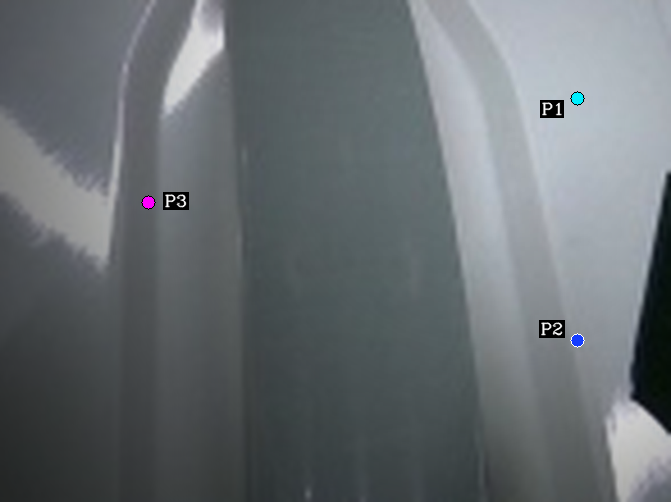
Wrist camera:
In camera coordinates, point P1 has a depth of 0.15 metres.
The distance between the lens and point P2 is 0.13 metres.
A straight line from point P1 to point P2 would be 0.04 metres long.
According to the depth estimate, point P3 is 0.13 metres from the camera.
